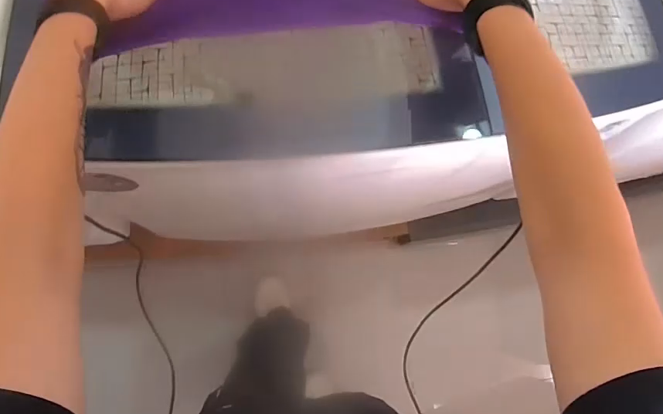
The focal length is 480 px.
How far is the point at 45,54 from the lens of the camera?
0.886ft

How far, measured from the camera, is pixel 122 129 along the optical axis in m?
0.493

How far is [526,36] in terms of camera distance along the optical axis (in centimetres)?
30.4

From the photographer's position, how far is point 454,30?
1.550ft

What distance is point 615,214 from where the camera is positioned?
24.1 cm

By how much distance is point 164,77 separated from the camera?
43.1cm

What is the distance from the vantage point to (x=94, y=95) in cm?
41.6
